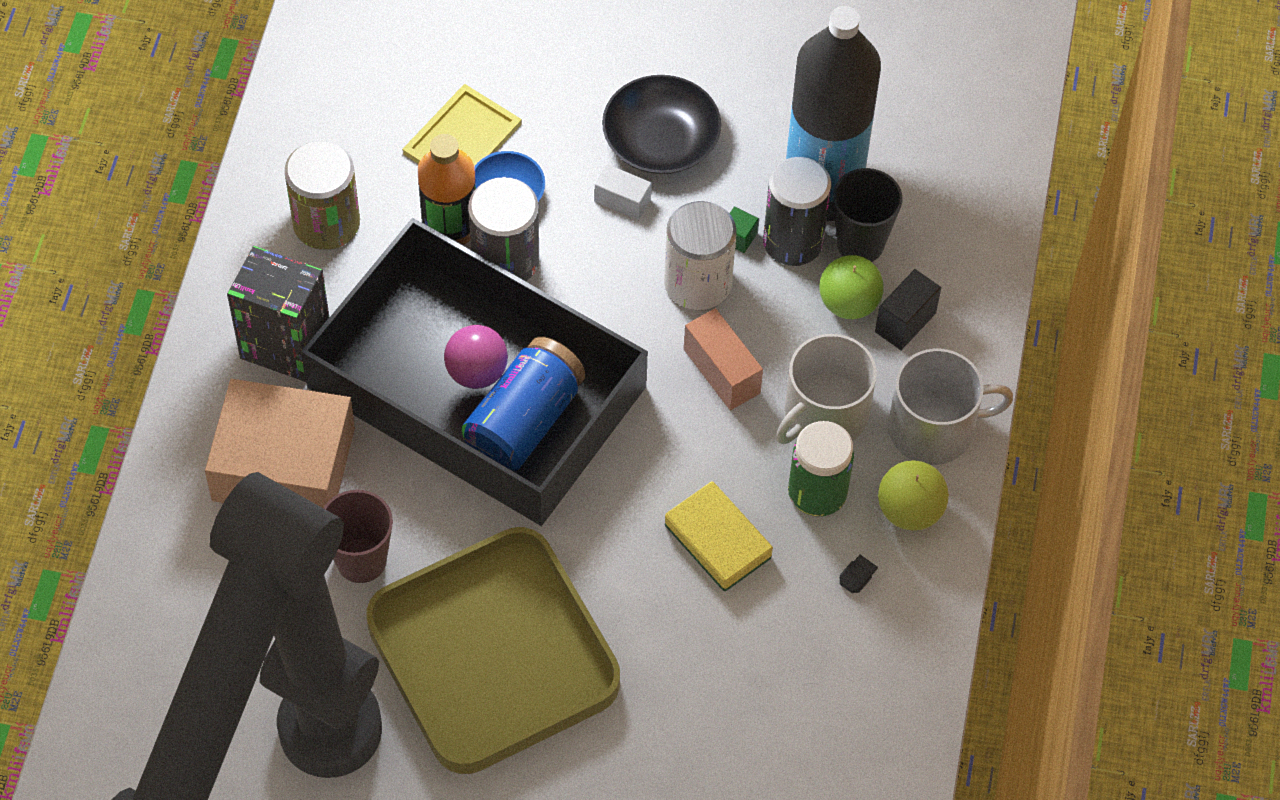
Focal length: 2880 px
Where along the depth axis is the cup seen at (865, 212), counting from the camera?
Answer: 10.3 ft
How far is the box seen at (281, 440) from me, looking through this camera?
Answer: 9.7 ft
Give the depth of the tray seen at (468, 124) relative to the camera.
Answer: 10.6 ft
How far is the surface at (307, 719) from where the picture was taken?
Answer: 9.1 ft
